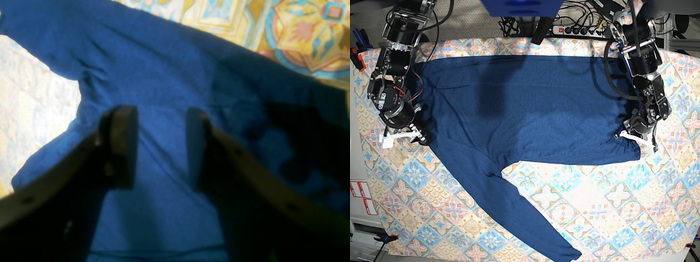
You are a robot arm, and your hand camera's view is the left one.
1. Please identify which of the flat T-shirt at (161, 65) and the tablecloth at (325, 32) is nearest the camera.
tablecloth
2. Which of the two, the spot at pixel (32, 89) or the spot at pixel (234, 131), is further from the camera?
spot at pixel (32, 89)
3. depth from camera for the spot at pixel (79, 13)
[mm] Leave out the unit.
311
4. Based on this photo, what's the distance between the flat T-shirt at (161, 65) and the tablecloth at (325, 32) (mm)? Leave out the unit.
146
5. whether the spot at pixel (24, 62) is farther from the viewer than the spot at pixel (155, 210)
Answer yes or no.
yes
